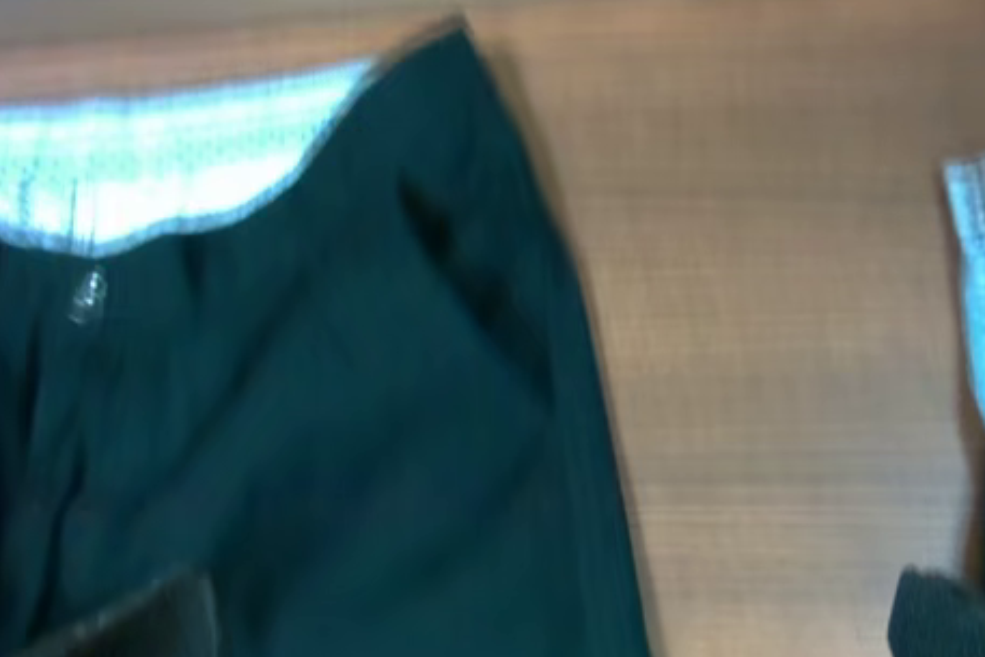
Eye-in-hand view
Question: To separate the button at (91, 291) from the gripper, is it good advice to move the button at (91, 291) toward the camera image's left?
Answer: Yes.

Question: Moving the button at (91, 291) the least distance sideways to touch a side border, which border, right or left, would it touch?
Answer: Left.

